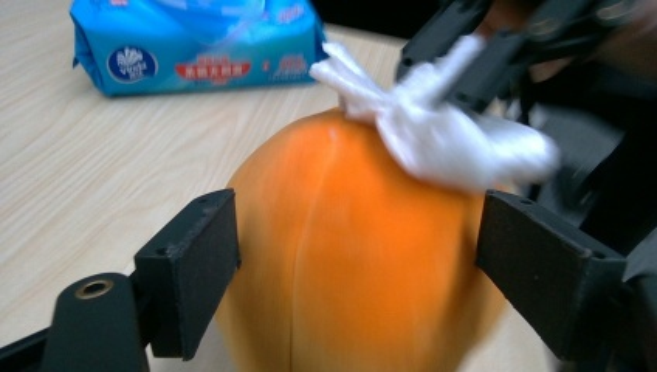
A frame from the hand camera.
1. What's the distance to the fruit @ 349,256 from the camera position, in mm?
The fruit @ 349,256 sits about 83 mm away.
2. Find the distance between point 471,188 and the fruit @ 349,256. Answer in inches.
Around 1.5 in.
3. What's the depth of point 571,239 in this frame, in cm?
Point 571,239 sits about 6.7 cm away.
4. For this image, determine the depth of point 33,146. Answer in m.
0.237 m, roughly.
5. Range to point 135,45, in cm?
Close to 25.6 cm.
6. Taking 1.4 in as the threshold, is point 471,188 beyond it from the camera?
Yes
